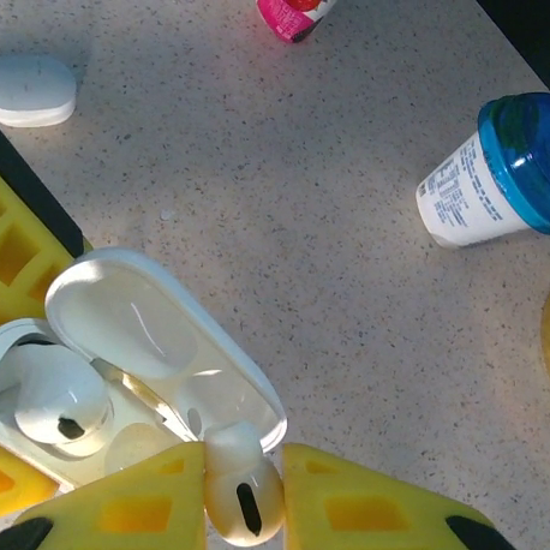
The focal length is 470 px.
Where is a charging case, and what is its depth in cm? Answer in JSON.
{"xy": [118, 309], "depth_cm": 8.2}
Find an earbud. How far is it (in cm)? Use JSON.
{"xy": [243, 483], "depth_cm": 8.4}
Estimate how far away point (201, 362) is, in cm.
9.0
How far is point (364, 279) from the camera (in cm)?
36.4
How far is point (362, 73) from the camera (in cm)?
41.4
